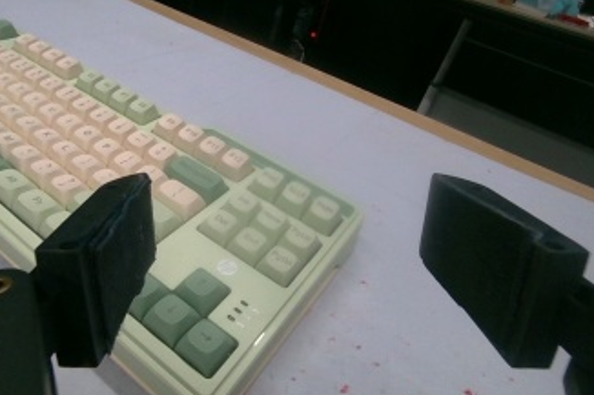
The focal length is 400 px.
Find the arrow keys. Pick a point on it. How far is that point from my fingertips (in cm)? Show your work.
Where the fingertips would meet: pixel (287, 210), depth ≈ 11.2 cm
Arrow keys: pixel (184, 319), depth ≈ 16.5 cm
Ahead = object depth - fingertip depth = 16.5 - 11.2 = 5.3 cm
Right of the fingertips ≈ -3.8 cm
Down from the fingertips ≈ 4.8 cm
Distance = √(ahead² + right² + down²) = √(5.3² + (-3.8)² + 4.8²) = 8.1 cm
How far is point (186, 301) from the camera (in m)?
0.175
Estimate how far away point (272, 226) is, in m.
0.212
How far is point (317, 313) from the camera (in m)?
0.216
